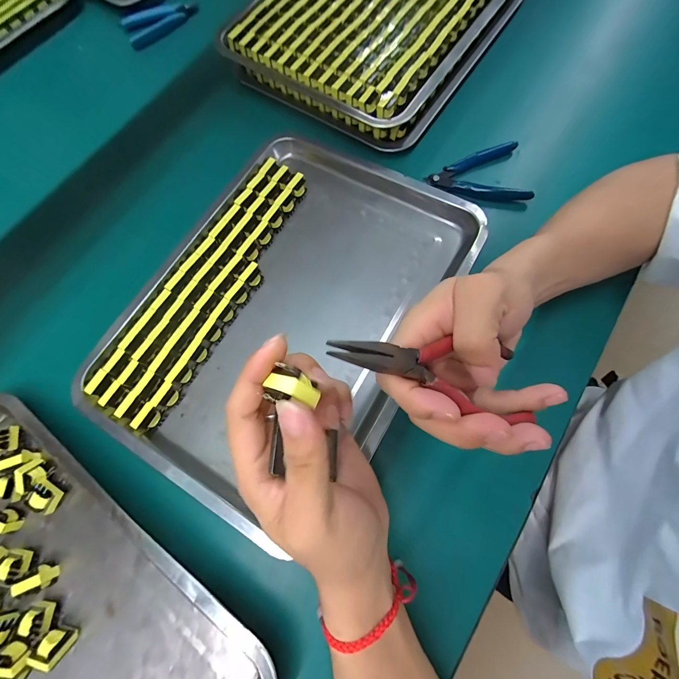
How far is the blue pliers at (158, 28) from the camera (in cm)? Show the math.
Edge pixels: (129, 38), (197, 5)
Real size across the line of sight ~ 11.4 cm
Apparent size = sqrt((197 - 129)**2 + (38 - 5)**2) = 76 px
Focal length ~ 320 px
Distance = focal length * real size / apparent size = 320 * 11.4 / 76 = 48.0 cm
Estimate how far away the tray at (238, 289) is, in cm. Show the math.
Edge pixels: (404, 175), (173, 483)
Real size across the line of sight ~ 41.0 cm
Apparent size = sqrt((404 - 173)**2 + (483 - 175)**2) = 385 px
Distance = focal length * real size / apparent size = 320 * 41.0 / 385 = 34.1 cm
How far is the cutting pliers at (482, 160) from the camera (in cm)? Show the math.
Edge pixels: (424, 179), (513, 151)
Real size across the line of sight ~ 11.1 cm
Apparent size = sqrt((513 - 424)**2 + (179 - 151)**2) = 93 px
Distance = focal length * real size / apparent size = 320 * 11.1 / 93 = 38.2 cm
